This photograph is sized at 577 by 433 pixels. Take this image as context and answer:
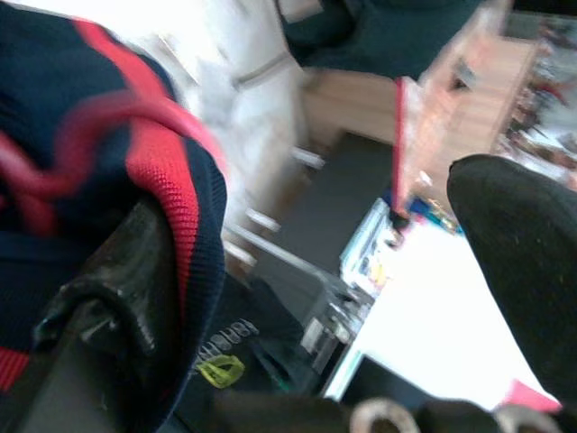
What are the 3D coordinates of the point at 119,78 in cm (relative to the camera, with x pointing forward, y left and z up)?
(9.9, 4.7, 3.6)

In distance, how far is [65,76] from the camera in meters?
0.095

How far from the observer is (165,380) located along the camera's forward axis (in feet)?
0.215

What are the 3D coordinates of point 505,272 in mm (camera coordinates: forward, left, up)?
(77, -46, -13)

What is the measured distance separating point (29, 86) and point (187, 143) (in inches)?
1.95

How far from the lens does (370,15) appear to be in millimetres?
551

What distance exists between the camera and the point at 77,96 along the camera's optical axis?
3.69 inches

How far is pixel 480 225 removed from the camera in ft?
0.285

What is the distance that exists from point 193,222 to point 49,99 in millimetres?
60

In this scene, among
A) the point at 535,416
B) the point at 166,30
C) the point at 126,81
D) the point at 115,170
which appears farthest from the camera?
the point at 166,30

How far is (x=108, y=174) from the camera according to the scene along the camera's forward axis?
7.7 cm

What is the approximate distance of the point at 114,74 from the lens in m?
0.099

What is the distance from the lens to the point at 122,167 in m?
0.076

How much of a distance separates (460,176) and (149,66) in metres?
0.096

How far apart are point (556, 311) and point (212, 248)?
0.212 feet

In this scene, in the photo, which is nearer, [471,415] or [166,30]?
[471,415]

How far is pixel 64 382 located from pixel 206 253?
0.028 m

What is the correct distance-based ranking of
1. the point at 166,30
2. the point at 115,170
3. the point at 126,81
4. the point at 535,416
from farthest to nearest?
the point at 166,30 → the point at 126,81 → the point at 115,170 → the point at 535,416

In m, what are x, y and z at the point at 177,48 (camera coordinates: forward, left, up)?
(0.976, 0.304, 0.438)

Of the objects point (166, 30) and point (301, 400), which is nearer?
point (301, 400)

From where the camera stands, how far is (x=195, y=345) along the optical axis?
0.219 feet

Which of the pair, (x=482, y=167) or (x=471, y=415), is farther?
(x=482, y=167)
